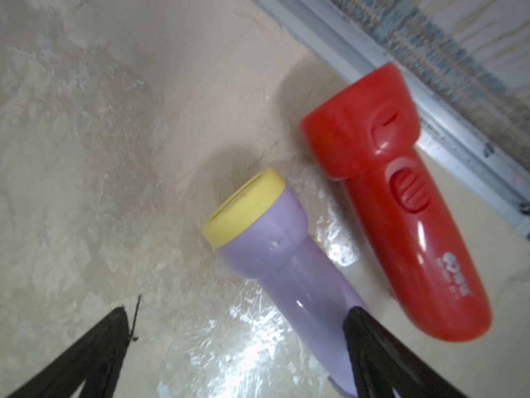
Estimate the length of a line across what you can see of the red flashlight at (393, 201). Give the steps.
Real size ≈ 11.8 cm
Edges: (345, 89), (454, 341)
Apparent size = √((454 - 345)² + (341 - 89)²) = 275 px
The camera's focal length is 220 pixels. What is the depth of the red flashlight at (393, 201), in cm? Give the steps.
Distance = focal length × real size / apparent size = 220 × 11.8 / 275 = 9.4 cm
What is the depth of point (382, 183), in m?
0.098
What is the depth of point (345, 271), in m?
0.134
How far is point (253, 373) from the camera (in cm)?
14.0
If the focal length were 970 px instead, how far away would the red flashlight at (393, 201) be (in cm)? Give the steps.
Distance = focal length × real size / apparent size = 970 × 11.8 / 275 = 41.6 cm
